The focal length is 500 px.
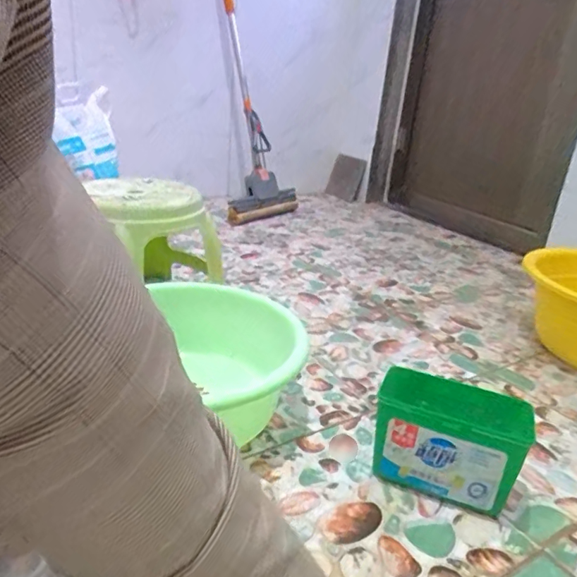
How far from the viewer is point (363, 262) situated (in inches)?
61.02

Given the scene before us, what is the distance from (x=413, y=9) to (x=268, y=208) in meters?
1.040

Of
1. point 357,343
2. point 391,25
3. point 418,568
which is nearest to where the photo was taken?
point 418,568

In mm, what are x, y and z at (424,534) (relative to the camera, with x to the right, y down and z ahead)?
(163, 294, 600)

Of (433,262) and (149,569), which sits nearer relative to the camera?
(149,569)

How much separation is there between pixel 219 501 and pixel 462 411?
47.7 cm

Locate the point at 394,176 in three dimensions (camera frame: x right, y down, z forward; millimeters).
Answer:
(499, -526, 2355)

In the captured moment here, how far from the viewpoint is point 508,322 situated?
1186mm

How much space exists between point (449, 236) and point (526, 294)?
55.9cm

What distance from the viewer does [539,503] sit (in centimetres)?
66.2

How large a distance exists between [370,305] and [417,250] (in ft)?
1.750

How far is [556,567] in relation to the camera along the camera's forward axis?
572 millimetres

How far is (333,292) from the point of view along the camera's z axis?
1301 mm

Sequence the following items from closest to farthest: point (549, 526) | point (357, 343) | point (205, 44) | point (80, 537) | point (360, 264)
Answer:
point (80, 537) < point (549, 526) < point (357, 343) < point (360, 264) < point (205, 44)

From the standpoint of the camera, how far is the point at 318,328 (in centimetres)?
109.7

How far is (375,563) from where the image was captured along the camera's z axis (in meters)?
0.563

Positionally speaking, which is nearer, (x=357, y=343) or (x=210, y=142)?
(x=357, y=343)

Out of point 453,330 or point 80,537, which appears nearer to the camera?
point 80,537

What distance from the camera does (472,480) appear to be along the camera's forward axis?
2.027 ft

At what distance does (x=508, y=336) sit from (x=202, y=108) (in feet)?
4.650

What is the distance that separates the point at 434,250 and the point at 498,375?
818mm

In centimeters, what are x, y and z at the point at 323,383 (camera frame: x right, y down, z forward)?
(6.3, 17.0, 89.7)

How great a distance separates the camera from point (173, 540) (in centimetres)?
19.8
